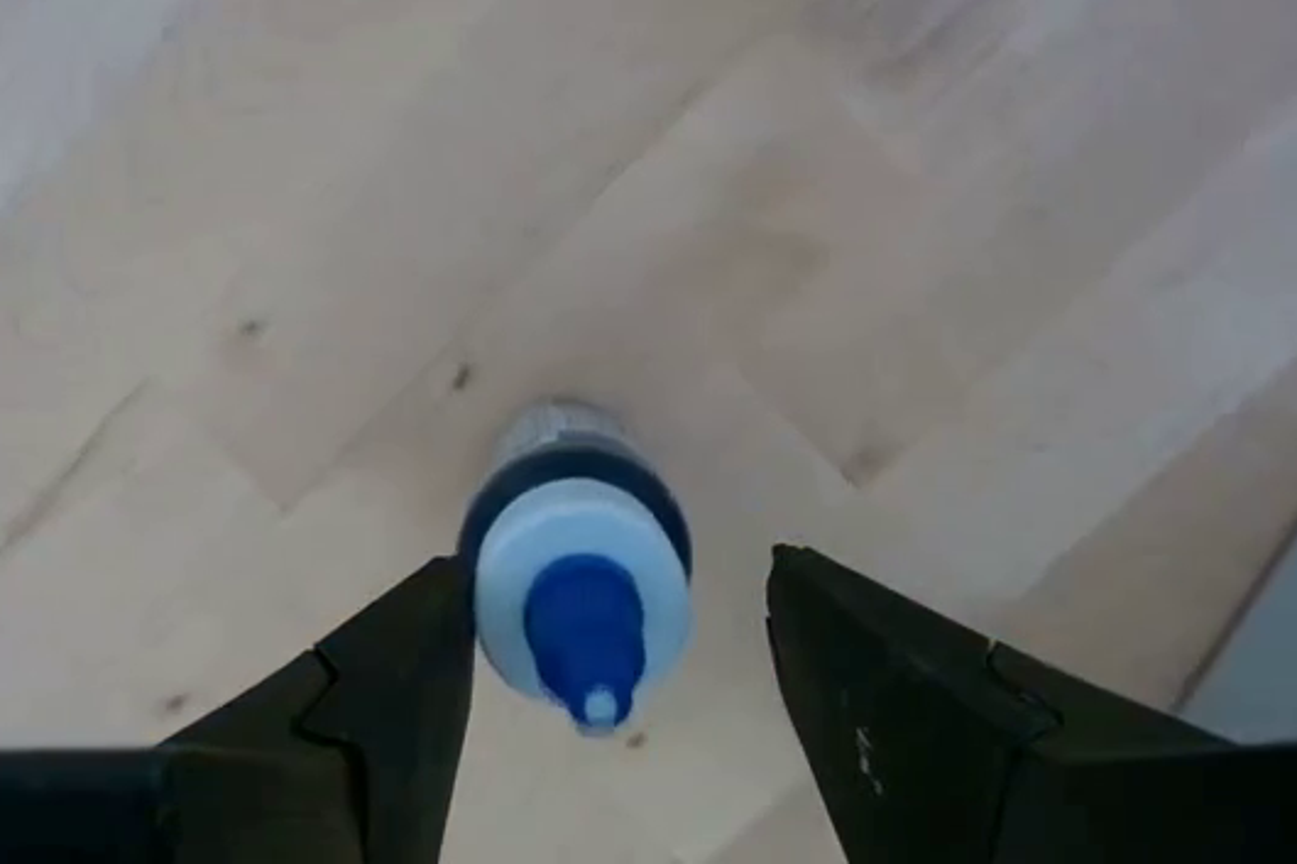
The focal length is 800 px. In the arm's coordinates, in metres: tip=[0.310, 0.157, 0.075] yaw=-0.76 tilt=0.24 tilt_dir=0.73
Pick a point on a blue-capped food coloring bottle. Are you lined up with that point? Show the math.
Blue-capped food coloring bottle: pixel (576, 571)
Going straight down, the gripper lands at: (615, 568)
Gap right in the picture ~ -0.006 m
Gap up in the picture ~ 0.002 m
Picture right, in the arm's axes = (cos(yaw), sin(yaw)) = (cos(-0.76), sin(-0.76)) = (0.725, -0.689)
Picture up, in the arm's axes = (-sin(yaw), cos(yaw)) = (0.689, 0.725)
Move = gap right * picture right + gap up * picture up = -0.006 * (0.725, -0.689) + 0.002 * (0.689, 0.725) = (-0.003, 0.006) m
Target = tip + move = (0.310, 0.157) + (-0.003, 0.006) = (0.307, 0.163) m
Distance to move = sqrt((-0.003)**2 + 0.006**2) = 0.007 m
Lined up (within 0.02 m)? 0.007 < 0.02, so yes
